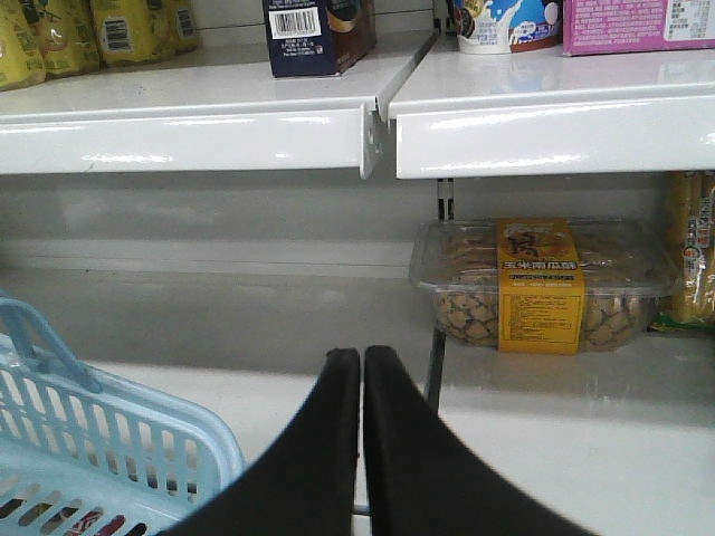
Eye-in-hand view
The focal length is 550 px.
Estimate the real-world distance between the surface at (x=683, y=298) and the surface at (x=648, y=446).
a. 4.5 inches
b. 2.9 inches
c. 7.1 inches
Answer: c. 7.1 inches
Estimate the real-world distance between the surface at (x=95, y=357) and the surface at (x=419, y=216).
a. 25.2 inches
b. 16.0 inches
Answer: b. 16.0 inches
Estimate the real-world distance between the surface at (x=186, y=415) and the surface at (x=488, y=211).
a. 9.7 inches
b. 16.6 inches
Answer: b. 16.6 inches
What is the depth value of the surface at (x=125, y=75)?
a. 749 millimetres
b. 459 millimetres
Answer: b. 459 millimetres
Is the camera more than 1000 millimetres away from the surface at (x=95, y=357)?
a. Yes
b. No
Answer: b. No
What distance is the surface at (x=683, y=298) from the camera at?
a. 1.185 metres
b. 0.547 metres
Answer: b. 0.547 metres
